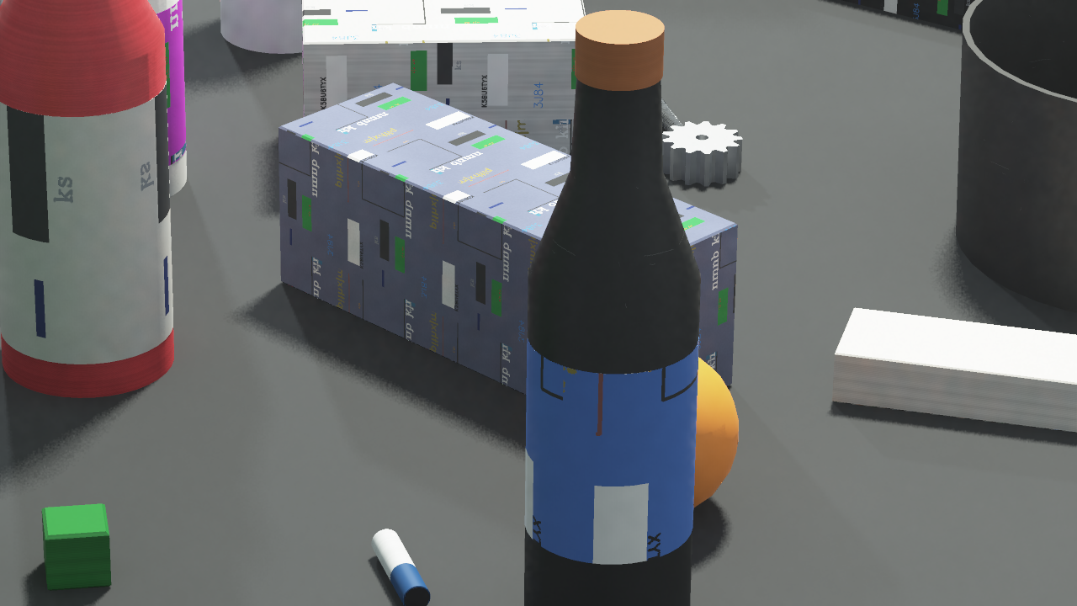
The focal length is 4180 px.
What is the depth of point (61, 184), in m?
1.62
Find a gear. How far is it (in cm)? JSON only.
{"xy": [702, 153], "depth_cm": 184.1}
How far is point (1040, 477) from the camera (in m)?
1.61
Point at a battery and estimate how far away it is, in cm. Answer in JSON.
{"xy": [400, 568], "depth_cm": 152.1}
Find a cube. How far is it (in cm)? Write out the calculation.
Location: (76, 547)
Endpoints: (73, 506), (79, 587)
Apparent span = sqrt((79 - 73)**2 + (587 - 506)**2) = 81 px
True span ~ 3.0 cm
Distance from the camera = focal length * true span / apparent span = 4180 * 3.0 / 81 = 154.8 cm
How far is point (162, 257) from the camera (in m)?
1.66
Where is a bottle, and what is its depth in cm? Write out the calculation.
Location: (612, 347)
Endpoints: (528, 307), (700, 310)
Apparent span = sqrt((700 - 528)**2 + (310 - 307)**2) = 172 px
True span ~ 5.9 cm
Distance from the camera = focal length * true span / apparent span = 4180 * 5.9 / 172 = 143.4 cm
